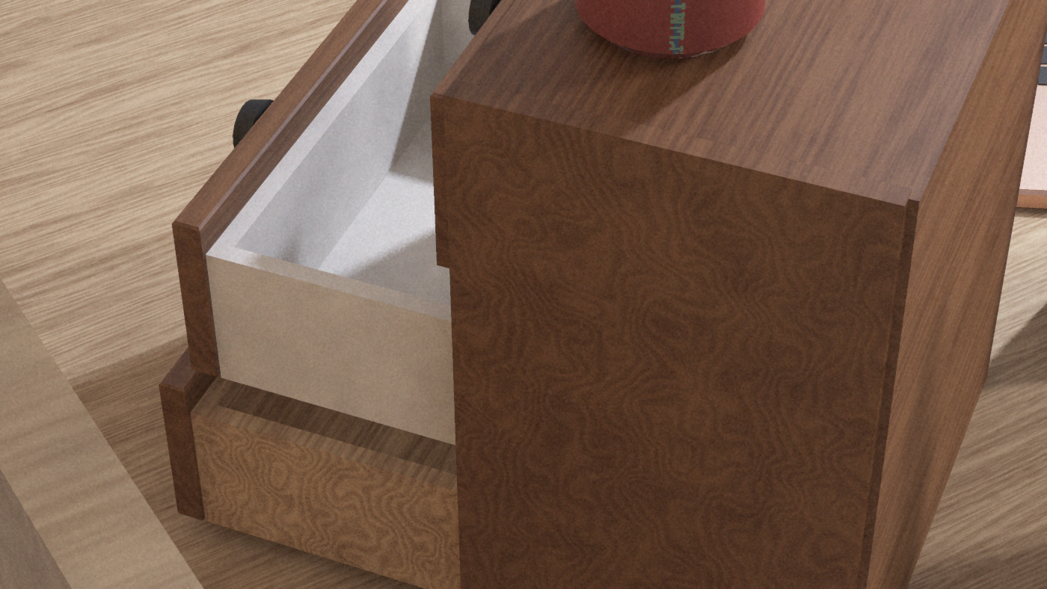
> Say which is nearer to the lens: the surface at (x=316, y=131) or the surface at (x=890, y=192).
the surface at (x=890, y=192)
> Find the depth of the surface at (x=177, y=344). Give it in millimetres.
about 1076 mm
> how far behind the surface at (x=956, y=143), depth-wise, is the surface at (x=258, y=245) in millimetres?
about 137 mm
